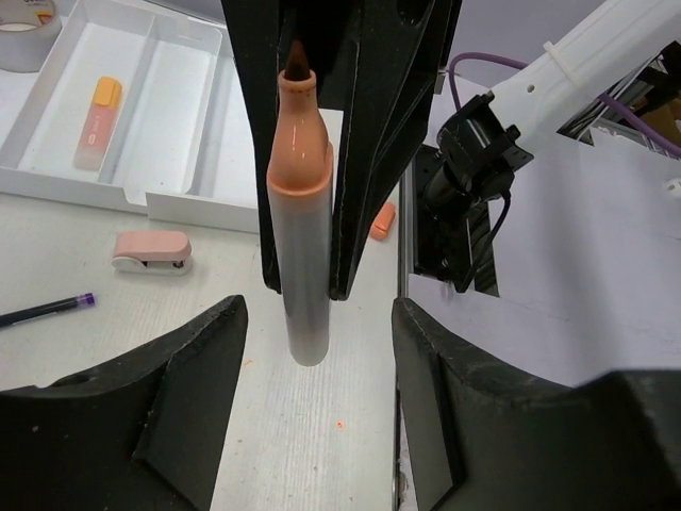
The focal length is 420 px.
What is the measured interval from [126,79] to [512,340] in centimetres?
53.1

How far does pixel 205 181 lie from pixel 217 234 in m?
0.07

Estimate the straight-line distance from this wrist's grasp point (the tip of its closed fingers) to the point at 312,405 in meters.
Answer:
0.24

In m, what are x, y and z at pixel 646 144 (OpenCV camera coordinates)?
(0.597, -0.219, 0.786)

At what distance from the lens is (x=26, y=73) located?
438mm

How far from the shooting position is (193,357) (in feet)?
0.31

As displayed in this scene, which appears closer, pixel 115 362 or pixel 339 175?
pixel 115 362

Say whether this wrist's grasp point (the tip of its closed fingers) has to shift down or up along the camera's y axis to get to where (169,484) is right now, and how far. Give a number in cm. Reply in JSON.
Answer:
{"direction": "down", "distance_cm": 2.9}

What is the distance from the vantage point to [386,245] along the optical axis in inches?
18.82

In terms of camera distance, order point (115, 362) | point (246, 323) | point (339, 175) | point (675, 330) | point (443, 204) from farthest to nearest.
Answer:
point (675, 330), point (443, 204), point (246, 323), point (339, 175), point (115, 362)

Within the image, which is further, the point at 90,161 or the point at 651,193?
the point at 651,193

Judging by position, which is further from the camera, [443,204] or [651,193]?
[651,193]

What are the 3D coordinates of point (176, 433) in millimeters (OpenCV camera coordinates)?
(-32, 36, 86)

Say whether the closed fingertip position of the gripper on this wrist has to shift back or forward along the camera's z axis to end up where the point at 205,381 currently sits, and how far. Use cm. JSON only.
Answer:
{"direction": "back", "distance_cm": 4.6}

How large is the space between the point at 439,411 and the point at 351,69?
0.271 feet

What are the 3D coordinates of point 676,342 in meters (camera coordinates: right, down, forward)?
(0.459, 0.111, 0.552)

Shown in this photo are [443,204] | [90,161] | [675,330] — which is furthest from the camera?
[675,330]

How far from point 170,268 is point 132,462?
1.087 ft

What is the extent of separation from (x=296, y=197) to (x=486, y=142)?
359 mm

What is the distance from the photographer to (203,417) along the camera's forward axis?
0.10 metres

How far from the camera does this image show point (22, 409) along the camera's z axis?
45 millimetres

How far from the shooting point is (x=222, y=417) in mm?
120

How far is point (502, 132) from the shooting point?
1.285 ft

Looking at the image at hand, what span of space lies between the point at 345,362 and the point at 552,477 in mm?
357

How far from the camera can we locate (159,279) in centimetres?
37.8

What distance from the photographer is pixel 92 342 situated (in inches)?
13.23

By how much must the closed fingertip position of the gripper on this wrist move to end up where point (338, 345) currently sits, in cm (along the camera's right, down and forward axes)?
(1.1, 6.6, 25.1)
